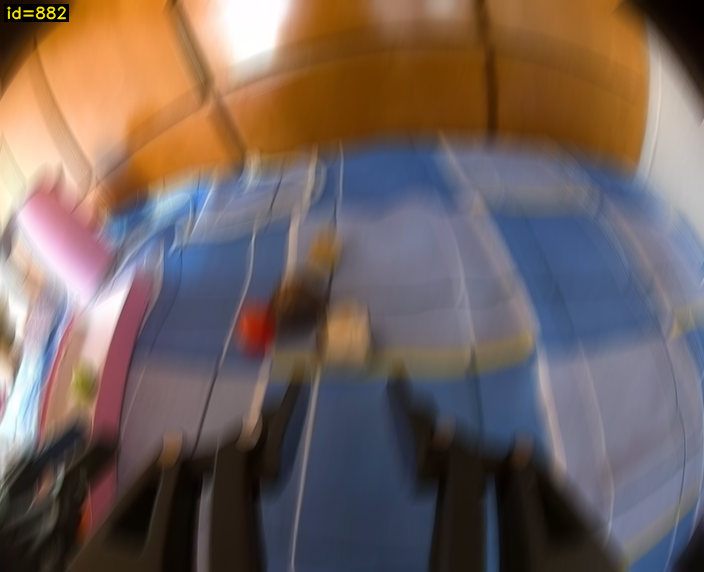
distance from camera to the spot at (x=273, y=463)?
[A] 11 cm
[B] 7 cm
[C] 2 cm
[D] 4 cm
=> [B]
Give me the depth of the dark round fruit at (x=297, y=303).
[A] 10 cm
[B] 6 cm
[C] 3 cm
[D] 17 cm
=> [D]
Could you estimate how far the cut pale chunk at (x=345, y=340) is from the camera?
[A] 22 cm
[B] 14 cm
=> [B]
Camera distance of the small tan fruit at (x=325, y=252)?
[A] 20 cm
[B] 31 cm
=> [A]
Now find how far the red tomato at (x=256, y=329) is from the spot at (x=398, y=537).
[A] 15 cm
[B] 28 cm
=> [A]
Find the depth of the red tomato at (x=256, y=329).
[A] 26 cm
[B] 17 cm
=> [B]
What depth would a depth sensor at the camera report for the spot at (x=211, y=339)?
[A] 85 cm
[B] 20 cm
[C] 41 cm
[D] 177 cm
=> [B]
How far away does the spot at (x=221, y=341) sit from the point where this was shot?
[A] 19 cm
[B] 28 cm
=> [A]
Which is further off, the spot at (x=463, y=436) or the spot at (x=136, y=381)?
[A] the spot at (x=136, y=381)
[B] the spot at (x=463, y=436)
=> [A]
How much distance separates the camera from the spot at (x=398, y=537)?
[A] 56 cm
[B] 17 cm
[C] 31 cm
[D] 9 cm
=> [D]
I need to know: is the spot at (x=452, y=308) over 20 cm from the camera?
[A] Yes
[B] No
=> [B]
